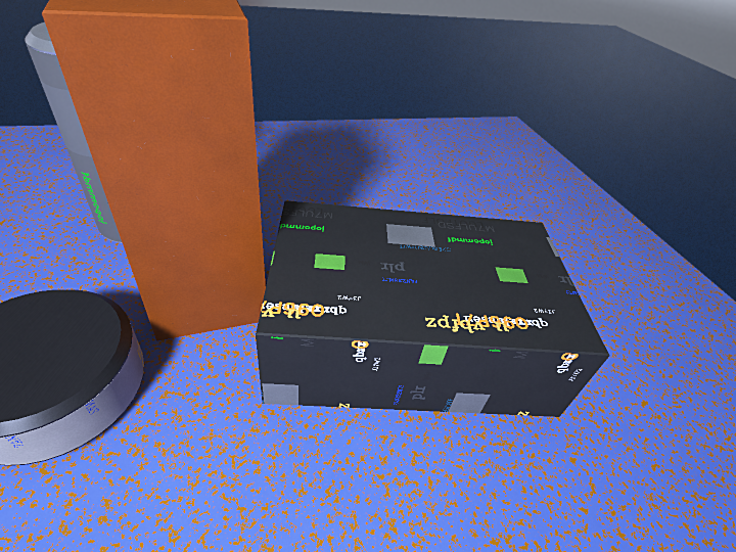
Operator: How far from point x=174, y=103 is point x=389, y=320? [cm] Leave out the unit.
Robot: 13.0
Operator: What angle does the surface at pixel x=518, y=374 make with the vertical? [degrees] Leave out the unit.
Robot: 0
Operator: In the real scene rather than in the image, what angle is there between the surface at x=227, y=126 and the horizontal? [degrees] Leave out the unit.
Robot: 90
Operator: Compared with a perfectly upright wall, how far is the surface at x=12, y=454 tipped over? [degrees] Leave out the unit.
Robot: 0
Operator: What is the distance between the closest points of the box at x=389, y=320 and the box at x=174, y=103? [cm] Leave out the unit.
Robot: 0.6
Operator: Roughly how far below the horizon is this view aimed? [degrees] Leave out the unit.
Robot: 43
